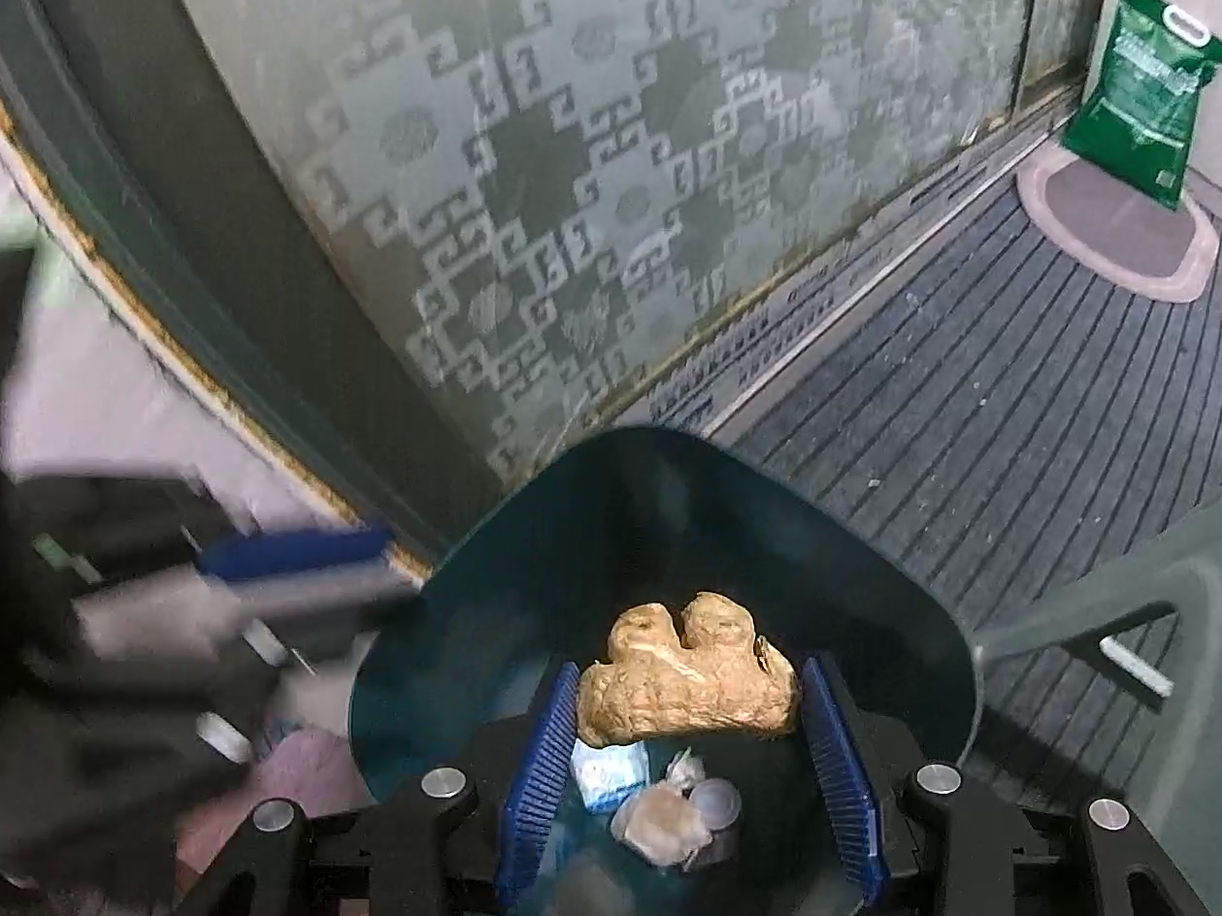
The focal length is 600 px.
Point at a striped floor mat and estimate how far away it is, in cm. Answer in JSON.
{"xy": [1032, 402], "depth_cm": 58.7}
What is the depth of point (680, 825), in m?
0.40
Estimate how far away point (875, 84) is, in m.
0.41
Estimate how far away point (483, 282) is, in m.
0.29
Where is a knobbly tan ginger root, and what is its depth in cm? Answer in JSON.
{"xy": [687, 683], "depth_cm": 11.2}
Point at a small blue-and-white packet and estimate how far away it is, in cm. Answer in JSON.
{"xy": [607, 770], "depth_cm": 44.0}
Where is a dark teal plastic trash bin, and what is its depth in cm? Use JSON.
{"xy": [663, 538], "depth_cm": 34.9}
